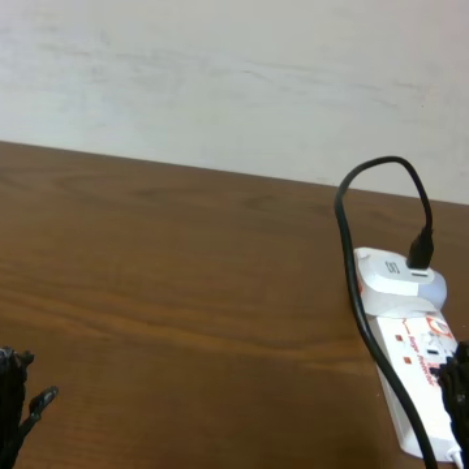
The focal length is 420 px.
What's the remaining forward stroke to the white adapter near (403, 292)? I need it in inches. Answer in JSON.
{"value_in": 8.4}

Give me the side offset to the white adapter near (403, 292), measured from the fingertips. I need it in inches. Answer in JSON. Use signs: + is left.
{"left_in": -5.4}

